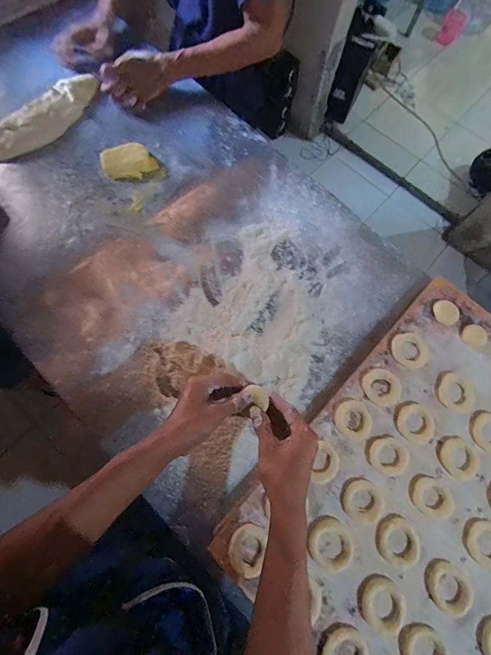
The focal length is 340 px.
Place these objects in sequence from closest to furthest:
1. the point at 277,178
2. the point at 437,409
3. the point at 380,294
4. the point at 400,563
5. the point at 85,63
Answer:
the point at 400,563 → the point at 437,409 → the point at 380,294 → the point at 277,178 → the point at 85,63

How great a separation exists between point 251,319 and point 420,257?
1399mm

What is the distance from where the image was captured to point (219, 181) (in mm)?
692

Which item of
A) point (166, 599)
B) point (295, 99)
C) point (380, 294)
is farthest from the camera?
point (295, 99)

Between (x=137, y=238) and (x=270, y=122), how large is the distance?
157.6 cm

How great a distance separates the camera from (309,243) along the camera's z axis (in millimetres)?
664

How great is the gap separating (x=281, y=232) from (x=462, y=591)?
0.629 meters

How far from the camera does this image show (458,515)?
500mm

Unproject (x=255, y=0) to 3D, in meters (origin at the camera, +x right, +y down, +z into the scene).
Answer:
(0.019, -0.630, 0.652)

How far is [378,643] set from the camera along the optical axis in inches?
18.49

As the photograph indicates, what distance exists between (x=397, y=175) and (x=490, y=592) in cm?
196.0

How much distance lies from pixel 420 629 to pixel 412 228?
1735 millimetres

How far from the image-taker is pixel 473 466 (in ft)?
1.714

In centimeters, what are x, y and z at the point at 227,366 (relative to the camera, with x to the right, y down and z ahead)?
(-3.1, 6.5, 56.1)

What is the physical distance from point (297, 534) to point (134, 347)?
376mm

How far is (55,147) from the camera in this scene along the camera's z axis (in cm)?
70.8

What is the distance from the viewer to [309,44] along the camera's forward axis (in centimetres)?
158.5

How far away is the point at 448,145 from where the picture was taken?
2082mm

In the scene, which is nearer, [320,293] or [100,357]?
[100,357]

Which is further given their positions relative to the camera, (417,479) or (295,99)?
(295,99)

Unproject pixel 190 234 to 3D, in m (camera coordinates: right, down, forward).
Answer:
(-0.107, -0.181, 0.656)

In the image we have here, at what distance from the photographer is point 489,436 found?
0.541 meters

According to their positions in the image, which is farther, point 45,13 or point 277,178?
point 45,13
